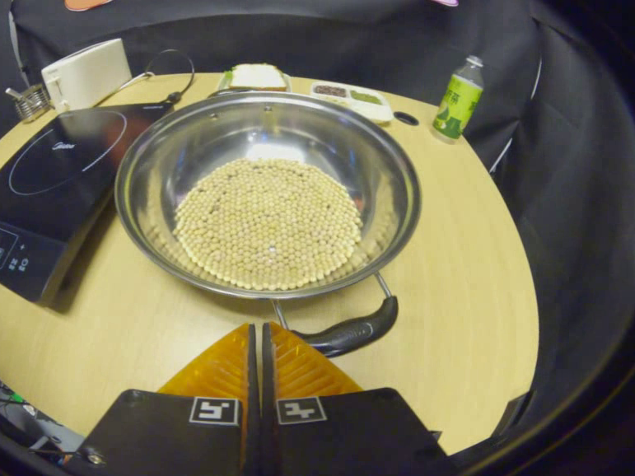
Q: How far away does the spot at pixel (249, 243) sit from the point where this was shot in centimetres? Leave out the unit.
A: 23.4
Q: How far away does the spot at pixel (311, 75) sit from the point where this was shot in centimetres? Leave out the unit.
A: 62.4
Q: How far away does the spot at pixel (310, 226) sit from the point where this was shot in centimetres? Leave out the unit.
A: 25.6
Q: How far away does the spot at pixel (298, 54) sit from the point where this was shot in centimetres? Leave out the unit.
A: 56.4
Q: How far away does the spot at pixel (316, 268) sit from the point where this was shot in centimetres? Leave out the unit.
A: 23.1
